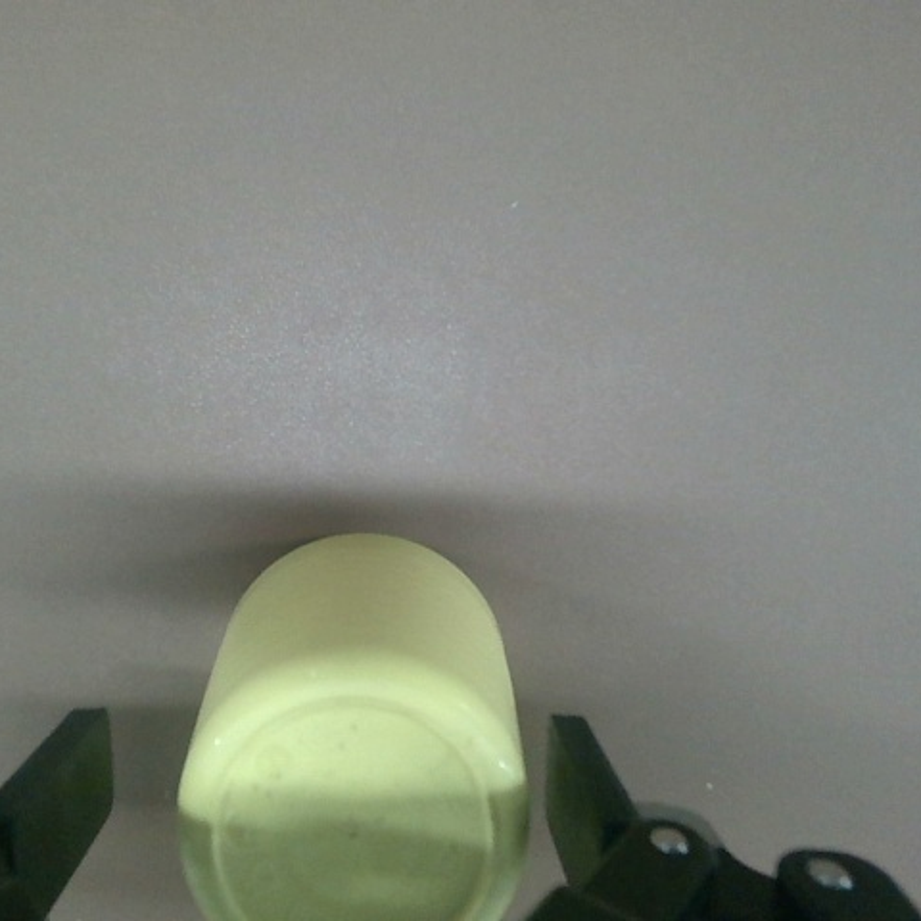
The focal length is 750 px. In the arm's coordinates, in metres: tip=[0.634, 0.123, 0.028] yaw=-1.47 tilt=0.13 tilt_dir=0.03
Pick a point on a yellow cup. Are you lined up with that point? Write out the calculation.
Yellow cup: at (352, 737)
Spot straight below the gripper: (335, 733)
Error right in the image ≈ 0.005 m
Error up in the image ≈ 0.018 m
Image right, in the arm's axes = (cos(yaw), sin(yaw)) = (cos(-1.47), sin(-1.47)) = (0.101, -0.995)
Image up, in the arm's axes = (-sin(yaw), cos(yaw)) = (0.995, 0.101)
Move = error right * image right + error up * image up = 0.005 * (0.101, -0.995) + 0.018 * (0.995, 0.101) = (0.018, -0.003) m
Goal = tip + move = (0.634, 0.123) + (0.018, -0.003) = (0.652, 0.120) m
Length of the move = sqrt(0.018^2 + (-0.003)^2) = 0.018 m
Lined up (within 0.02 m)? 0.018 < 0.02, so yes
